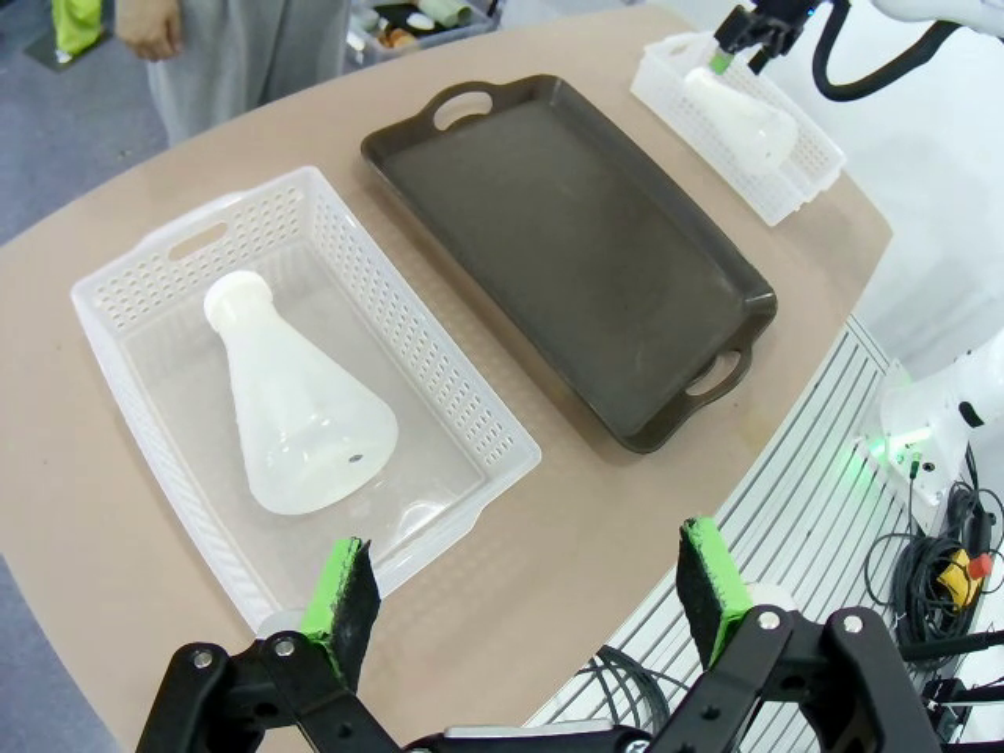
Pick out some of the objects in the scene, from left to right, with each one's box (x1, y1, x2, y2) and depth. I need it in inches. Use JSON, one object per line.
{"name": "white plastic basket", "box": [72, 168, 541, 631], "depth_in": 17.1}
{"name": "white plastic flask", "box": [204, 271, 398, 515], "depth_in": 12.4}
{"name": "dark brown serving tray", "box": [362, 75, 777, 452], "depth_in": 21.3}
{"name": "white plastic basket", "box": [631, 33, 846, 226], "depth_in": 28.7}
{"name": "white plastic flask", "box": [684, 67, 798, 174], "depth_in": 25.0}

